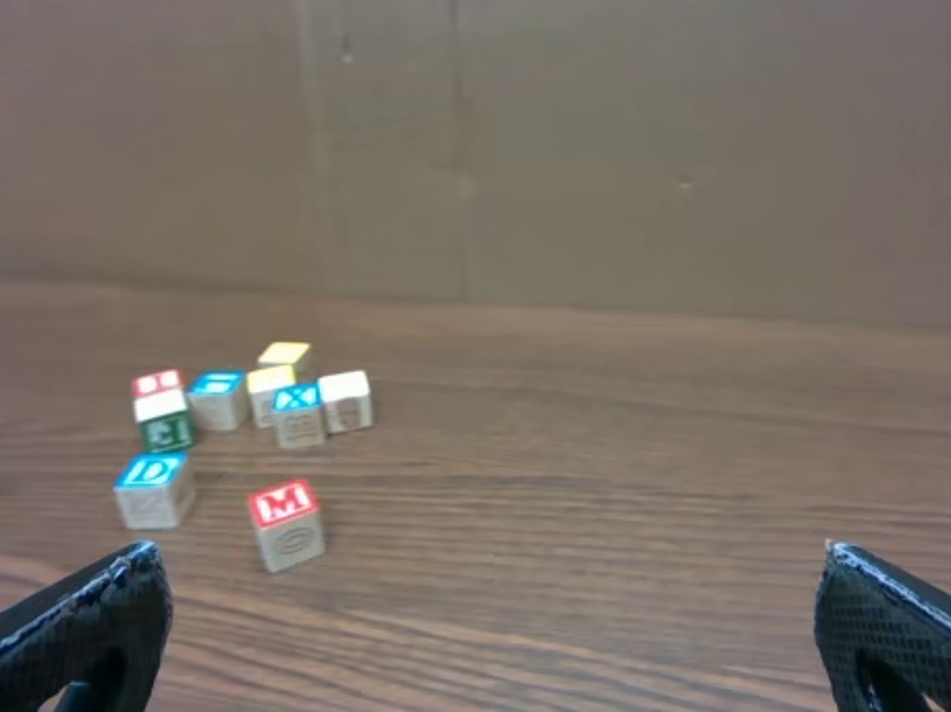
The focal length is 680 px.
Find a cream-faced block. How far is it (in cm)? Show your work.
Pixel: (154, 484)
Endpoints: (154, 453), (154, 528)
Span in the image = 528 - 453 = 75 px
True span ≈ 4.2 cm
Distance from the camera = focal length × true span / span in the image = 680 × 4.2 / 75 = 38.1 cm
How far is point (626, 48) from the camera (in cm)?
53.1
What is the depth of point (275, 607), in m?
0.325
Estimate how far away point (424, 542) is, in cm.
36.3
